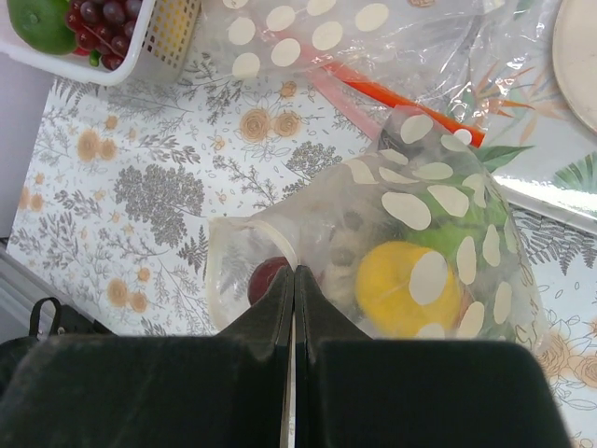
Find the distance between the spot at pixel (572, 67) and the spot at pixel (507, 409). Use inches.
14.5 in

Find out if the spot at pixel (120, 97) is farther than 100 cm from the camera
nope

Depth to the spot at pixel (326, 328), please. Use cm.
8.5 cm

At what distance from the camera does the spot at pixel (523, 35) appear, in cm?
31.6 cm

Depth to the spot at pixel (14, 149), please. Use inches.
23.2 in

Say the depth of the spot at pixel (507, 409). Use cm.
3.0 cm

